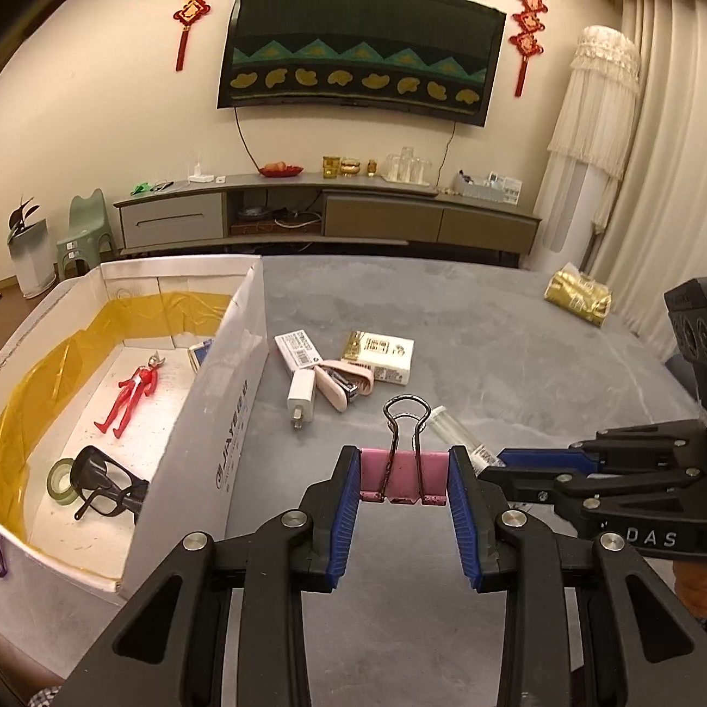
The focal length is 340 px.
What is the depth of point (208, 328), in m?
0.34
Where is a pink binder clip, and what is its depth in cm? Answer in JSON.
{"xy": [401, 477], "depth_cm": 11.9}
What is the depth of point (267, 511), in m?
0.23
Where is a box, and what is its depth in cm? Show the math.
Location: (383, 354)
Edge pixels: (344, 351), (410, 363)
Span in the image = √((410 − 344)² + (363 − 351)²) = 67 px
Real span ≈ 7.3 cm
Distance = focal length × real span / span in the image = 340 × 7.3 / 67 = 37.0 cm
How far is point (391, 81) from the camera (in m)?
1.22
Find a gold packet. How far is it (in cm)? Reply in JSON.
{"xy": [570, 290], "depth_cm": 58.2}
